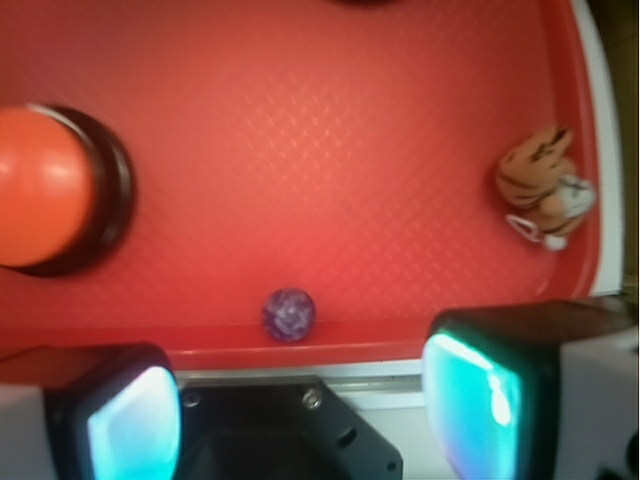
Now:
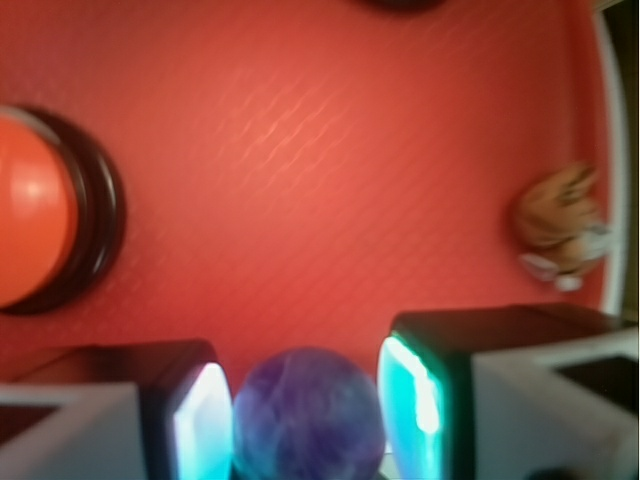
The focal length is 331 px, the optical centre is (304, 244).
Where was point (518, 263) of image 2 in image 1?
[507, 224]
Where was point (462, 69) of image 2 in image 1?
[437, 44]
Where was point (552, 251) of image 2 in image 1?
[533, 210]
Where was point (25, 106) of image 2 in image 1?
[48, 102]
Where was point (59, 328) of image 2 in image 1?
[83, 292]
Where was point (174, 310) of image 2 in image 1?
[180, 274]
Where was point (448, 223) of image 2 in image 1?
[429, 190]
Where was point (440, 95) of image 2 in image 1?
[416, 70]
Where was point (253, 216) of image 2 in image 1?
[245, 189]
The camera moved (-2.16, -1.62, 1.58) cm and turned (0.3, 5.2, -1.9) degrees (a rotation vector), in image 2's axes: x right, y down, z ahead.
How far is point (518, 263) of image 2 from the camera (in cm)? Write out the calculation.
Match in image 1: (507, 224)
Lens distortion: too large to triangulate
Depth ≈ 17.8 cm
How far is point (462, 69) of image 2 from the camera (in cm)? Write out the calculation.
Match in image 1: (437, 44)
Lens distortion: too large to triangulate
Depth ≈ 16.5 cm
